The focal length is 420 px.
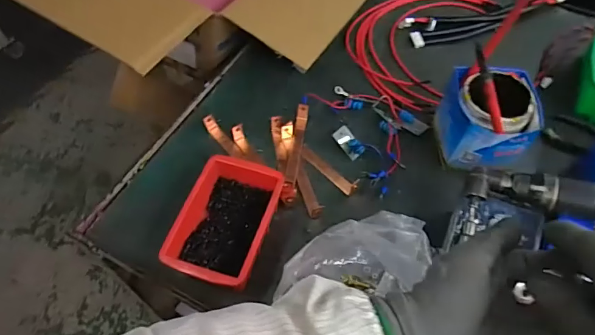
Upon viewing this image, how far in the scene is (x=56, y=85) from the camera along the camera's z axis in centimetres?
155.4

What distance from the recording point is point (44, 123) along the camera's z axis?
146.0cm

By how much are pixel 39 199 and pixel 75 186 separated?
0.143m

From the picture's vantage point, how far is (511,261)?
345mm

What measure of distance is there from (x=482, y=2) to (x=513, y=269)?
1.872 ft

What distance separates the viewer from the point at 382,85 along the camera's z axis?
645 mm

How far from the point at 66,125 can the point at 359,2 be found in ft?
3.898

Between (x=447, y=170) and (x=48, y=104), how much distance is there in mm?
1470

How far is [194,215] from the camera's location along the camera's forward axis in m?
0.495

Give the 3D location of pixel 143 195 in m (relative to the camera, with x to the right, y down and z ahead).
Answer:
(-0.198, 0.035, 0.539)

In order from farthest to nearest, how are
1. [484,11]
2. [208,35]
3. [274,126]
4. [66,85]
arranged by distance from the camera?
1. [66,85]
2. [484,11]
3. [208,35]
4. [274,126]

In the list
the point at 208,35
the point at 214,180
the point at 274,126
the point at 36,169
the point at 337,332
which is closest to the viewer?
the point at 337,332

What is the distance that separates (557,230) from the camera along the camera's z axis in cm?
29.5

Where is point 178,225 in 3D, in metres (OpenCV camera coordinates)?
(-0.131, 0.063, 0.464)

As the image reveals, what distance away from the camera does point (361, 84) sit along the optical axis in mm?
644

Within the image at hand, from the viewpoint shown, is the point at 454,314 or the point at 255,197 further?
the point at 255,197

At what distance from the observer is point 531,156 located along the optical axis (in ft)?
1.919

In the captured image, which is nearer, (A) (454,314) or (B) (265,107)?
(A) (454,314)

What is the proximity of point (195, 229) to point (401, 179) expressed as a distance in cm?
27.5

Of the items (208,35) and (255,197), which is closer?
(255,197)

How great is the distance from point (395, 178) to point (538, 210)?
0.171m

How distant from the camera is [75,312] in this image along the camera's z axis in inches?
45.89

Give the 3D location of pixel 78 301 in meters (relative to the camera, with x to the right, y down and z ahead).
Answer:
(-0.615, 0.374, 1.181)
